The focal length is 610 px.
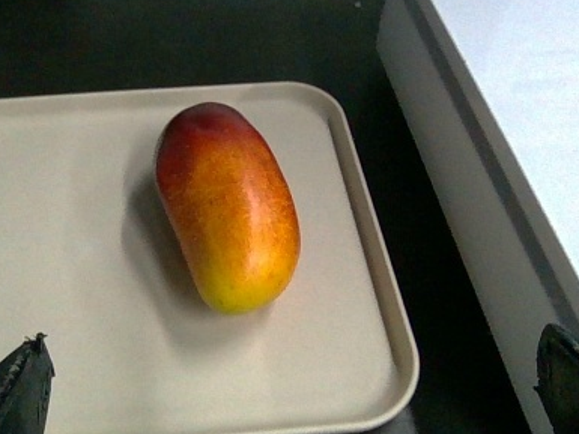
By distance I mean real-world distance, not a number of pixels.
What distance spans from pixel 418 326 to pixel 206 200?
117mm

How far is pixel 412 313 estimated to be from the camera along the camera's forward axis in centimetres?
29.7

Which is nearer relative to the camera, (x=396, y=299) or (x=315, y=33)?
(x=396, y=299)

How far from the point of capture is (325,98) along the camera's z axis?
0.375m

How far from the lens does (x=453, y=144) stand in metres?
0.292

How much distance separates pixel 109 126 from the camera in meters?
0.365

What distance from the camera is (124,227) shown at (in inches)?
12.46

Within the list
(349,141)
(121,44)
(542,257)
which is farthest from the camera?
(121,44)

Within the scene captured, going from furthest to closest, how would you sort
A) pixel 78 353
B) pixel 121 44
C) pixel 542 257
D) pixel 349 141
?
pixel 121 44, pixel 349 141, pixel 78 353, pixel 542 257

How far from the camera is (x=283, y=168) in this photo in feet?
1.145

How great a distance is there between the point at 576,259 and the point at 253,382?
13.9 centimetres

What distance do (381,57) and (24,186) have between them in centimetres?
23.5

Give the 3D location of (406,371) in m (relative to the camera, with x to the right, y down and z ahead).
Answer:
(0.050, 0.068, 0.270)

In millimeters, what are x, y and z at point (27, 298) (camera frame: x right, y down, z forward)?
(-128, 40, 287)

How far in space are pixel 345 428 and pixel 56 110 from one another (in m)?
0.258

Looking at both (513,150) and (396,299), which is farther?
(396,299)

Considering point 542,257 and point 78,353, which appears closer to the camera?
point 542,257

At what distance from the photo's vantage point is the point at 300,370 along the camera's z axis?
0.274 meters

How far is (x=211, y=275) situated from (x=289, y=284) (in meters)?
0.053

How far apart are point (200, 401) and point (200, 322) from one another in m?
0.039

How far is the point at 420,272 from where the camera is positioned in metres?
0.311

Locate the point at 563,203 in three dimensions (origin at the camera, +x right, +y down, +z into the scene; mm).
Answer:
(100, -5, 231)

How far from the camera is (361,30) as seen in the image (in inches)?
17.50
